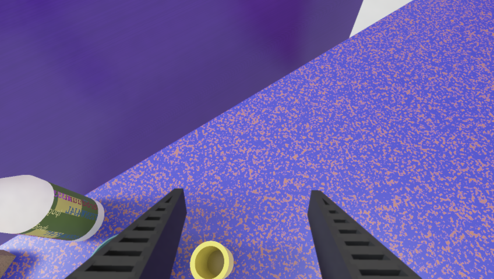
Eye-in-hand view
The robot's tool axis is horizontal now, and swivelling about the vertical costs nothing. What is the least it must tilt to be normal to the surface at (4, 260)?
Approximately 0 deg.

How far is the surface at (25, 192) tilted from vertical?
Approximately 28 deg.

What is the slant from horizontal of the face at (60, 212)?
Approximately 90 deg.

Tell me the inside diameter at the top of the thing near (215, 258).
Approximately 3 centimeters.

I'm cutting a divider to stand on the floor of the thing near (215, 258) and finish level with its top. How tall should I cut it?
Approximately 6 centimeters.

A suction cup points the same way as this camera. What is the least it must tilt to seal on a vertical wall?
Approximately 62 deg.

